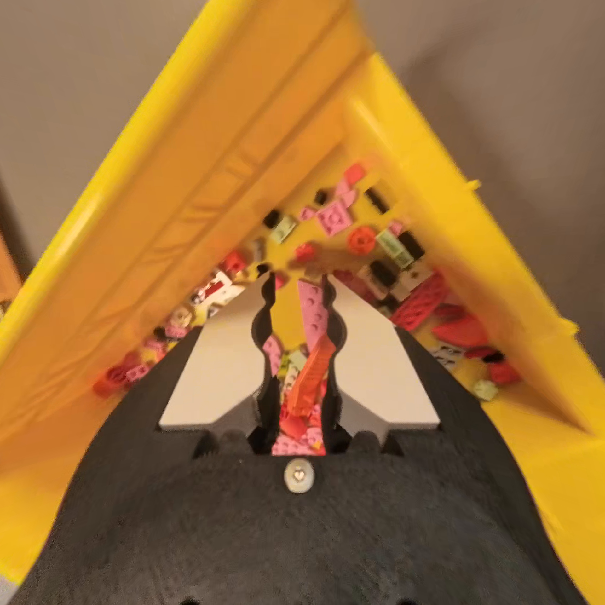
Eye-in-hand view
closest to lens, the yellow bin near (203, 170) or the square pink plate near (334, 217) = the yellow bin
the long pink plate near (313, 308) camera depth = 16.7 cm
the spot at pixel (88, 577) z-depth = 3.8 cm
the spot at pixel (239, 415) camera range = 6.6 cm
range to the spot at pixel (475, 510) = 4.6 cm
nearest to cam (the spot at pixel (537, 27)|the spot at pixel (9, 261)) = the spot at pixel (537, 27)
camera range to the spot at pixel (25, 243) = 18.5 cm
